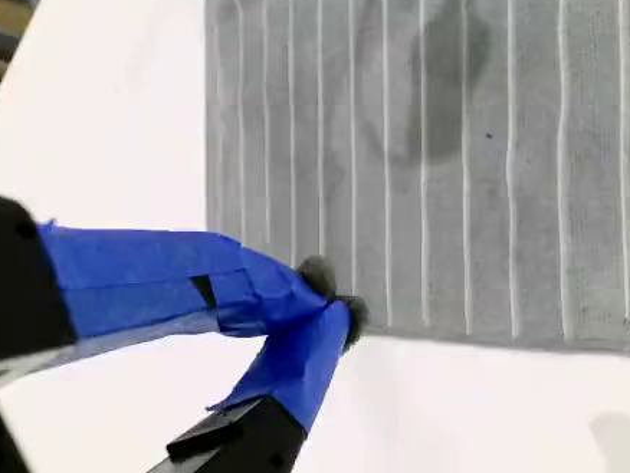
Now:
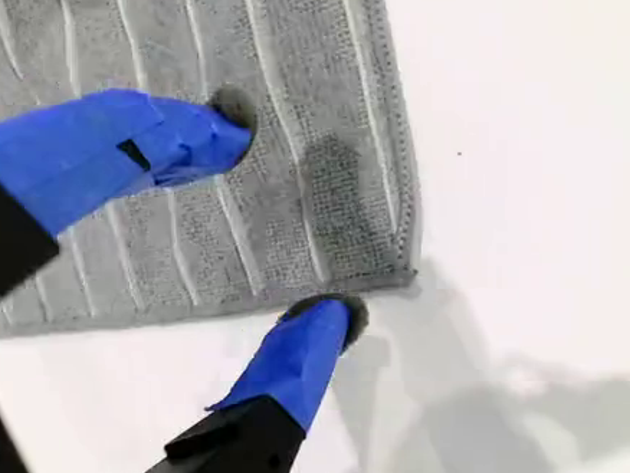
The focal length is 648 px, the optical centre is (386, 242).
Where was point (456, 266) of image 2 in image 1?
out of view
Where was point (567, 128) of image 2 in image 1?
out of view
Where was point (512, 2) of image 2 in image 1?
out of view
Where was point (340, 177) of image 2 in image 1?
[593, 269]
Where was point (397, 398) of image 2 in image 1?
[609, 427]
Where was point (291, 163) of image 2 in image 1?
[557, 254]
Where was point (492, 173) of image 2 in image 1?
out of view
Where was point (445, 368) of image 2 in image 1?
out of view
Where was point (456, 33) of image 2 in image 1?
out of view
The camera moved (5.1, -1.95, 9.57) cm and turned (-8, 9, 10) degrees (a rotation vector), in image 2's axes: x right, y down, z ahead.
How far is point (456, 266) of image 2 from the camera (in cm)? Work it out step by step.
In image 1: out of view, so can't triangulate
Estimated depth ≈ 16.2 cm
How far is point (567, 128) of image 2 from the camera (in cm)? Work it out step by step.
In image 1: out of view, so can't triangulate
Estimated depth ≈ 14.3 cm
